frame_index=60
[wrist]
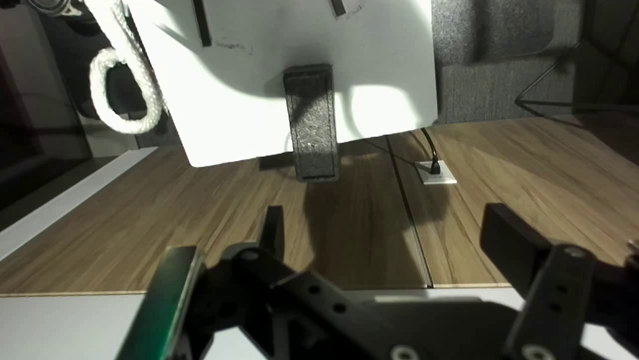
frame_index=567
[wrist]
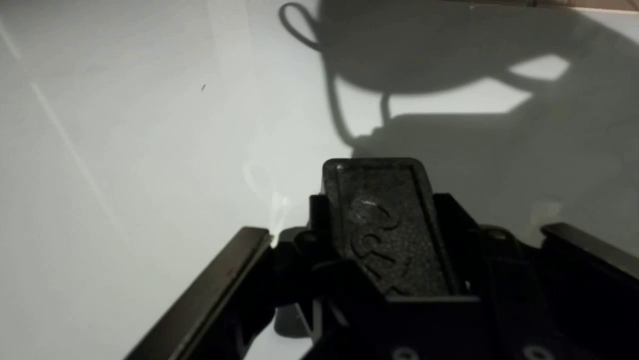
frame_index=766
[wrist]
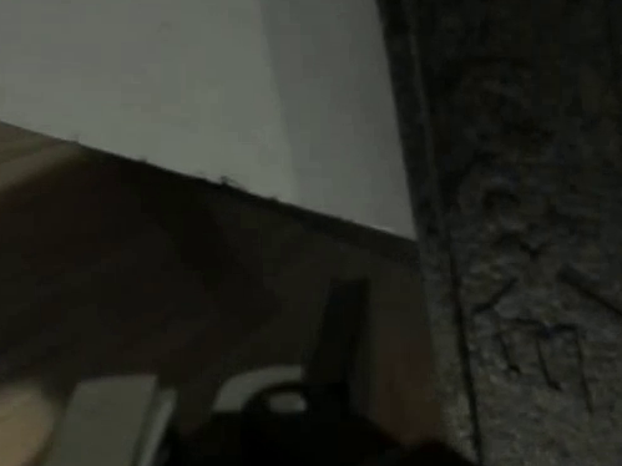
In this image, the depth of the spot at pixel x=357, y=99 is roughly 20.5 cm.
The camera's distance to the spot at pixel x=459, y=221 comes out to 16.6 cm.
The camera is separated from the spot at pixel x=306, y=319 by 91.8 cm.
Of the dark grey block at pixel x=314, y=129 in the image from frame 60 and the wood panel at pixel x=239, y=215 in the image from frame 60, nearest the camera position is the dark grey block.
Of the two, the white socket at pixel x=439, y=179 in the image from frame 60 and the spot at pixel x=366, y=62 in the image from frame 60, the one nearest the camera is the spot at pixel x=366, y=62 in the image from frame 60.
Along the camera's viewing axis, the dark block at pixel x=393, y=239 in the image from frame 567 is 14.1 cm out.
